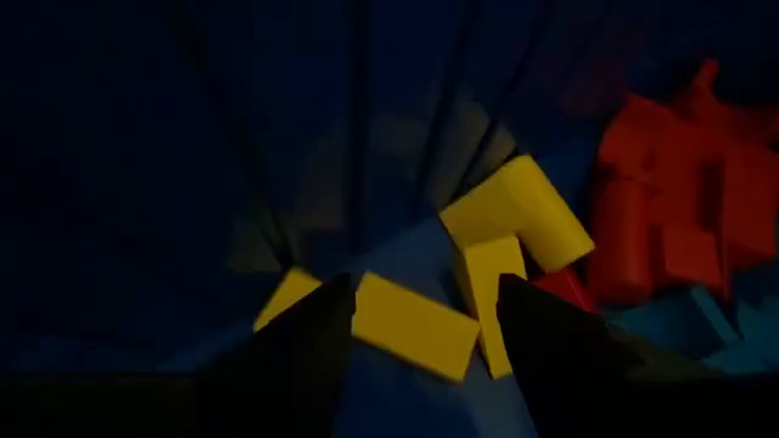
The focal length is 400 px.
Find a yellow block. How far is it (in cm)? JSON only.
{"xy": [409, 326], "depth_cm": 18.3}
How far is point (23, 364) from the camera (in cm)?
11.7
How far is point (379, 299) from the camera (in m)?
0.19
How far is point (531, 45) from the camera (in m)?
0.12
